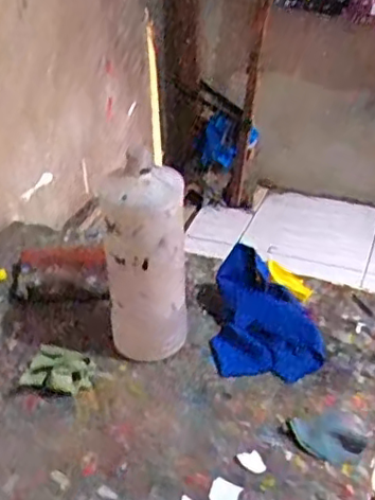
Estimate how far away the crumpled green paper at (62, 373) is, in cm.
71.2
